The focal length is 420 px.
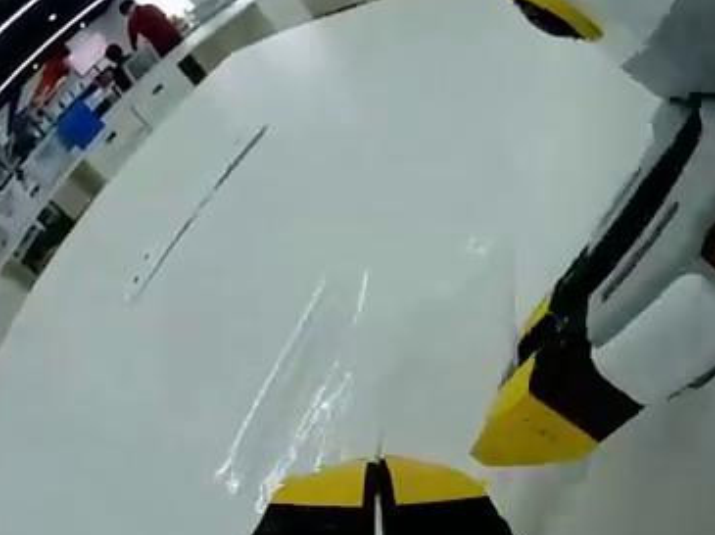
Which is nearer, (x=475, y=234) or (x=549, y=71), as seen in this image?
(x=475, y=234)

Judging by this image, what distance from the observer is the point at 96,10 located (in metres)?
4.408

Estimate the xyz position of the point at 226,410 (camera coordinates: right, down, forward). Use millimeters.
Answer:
(-94, 102, 271)

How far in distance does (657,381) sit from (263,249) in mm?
337

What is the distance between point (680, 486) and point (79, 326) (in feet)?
2.145

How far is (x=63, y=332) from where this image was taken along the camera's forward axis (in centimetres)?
51.0

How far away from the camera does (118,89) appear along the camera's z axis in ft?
11.383

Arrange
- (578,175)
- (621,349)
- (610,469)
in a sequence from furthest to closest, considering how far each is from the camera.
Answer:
(578,175) > (610,469) > (621,349)

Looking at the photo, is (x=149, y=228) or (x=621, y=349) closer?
(x=621, y=349)

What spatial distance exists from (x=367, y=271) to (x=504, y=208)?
0.340 ft

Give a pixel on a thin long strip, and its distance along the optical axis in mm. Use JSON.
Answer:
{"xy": [198, 210], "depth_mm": 487}

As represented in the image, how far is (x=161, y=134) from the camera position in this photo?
888 millimetres

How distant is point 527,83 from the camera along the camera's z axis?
0.333 meters

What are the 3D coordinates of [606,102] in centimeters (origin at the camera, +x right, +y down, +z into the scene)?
(20.2, -13.4, 27.1)

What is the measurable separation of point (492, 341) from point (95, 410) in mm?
393

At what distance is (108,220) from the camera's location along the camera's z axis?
689mm

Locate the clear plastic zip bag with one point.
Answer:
[302, 392]

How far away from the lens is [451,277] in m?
0.251

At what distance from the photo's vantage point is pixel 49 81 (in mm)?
4283

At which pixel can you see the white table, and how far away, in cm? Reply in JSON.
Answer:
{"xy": [377, 128], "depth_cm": 40.1}
